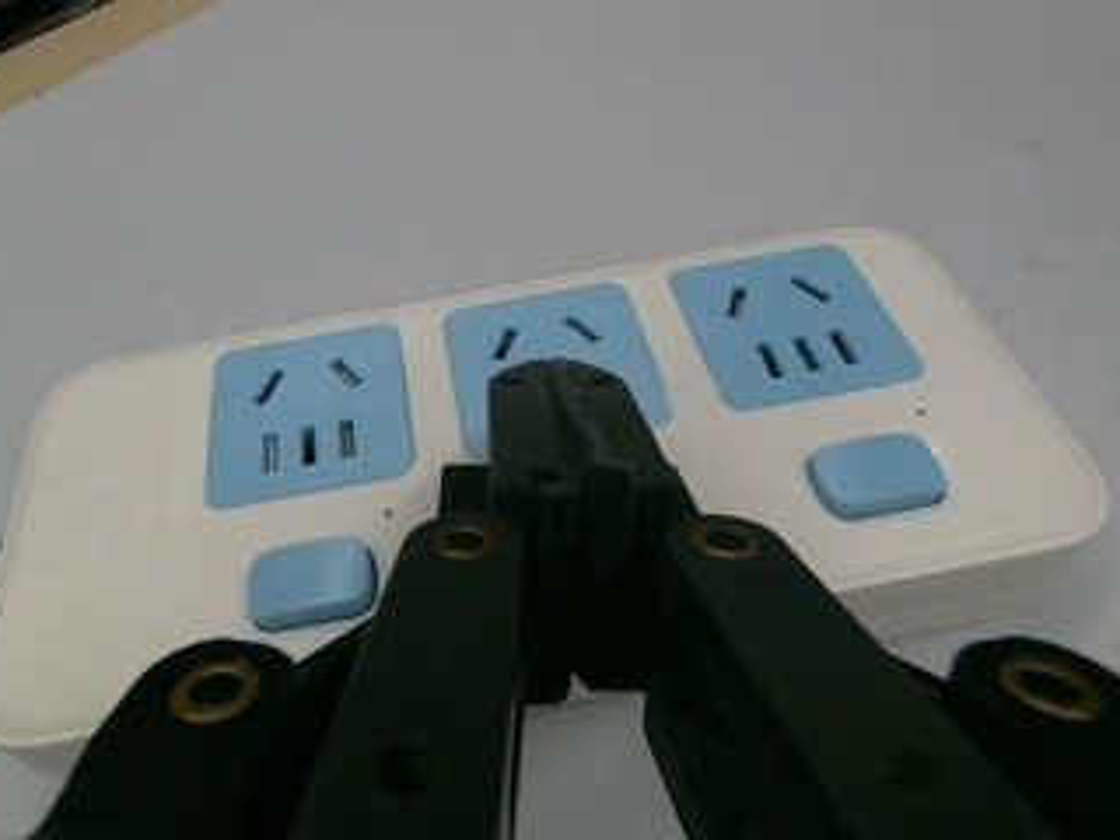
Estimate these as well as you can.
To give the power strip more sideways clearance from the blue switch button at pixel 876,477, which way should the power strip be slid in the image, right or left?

left

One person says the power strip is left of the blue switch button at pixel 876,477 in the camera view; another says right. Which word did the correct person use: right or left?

left

